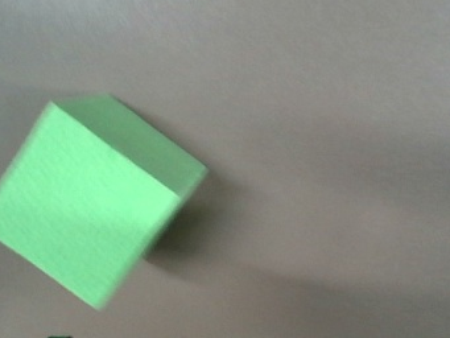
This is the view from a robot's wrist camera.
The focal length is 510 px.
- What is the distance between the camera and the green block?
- 0.197 metres
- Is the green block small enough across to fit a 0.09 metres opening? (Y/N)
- Y
